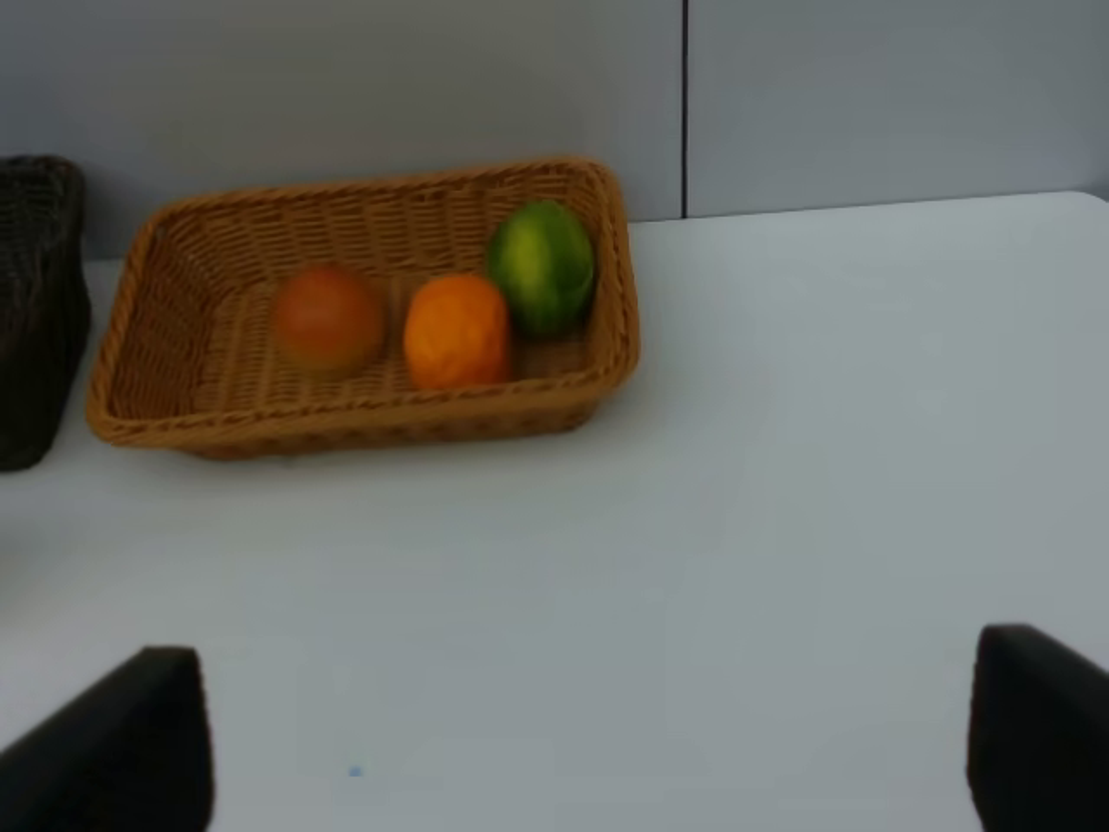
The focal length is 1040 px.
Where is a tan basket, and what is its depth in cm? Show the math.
Location: (349, 418)
Edges: (101, 341), (635, 288)
Size in the image = sqrt((635 - 101)^2 + (341 - 288)^2) = 537 px
Actual size: about 29.6 cm
Distance = focal length * actual size / size in the image = 1040 * 29.6 / 537 = 57.3 cm
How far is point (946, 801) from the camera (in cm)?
44.4
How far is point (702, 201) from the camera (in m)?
0.678
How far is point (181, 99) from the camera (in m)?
0.618
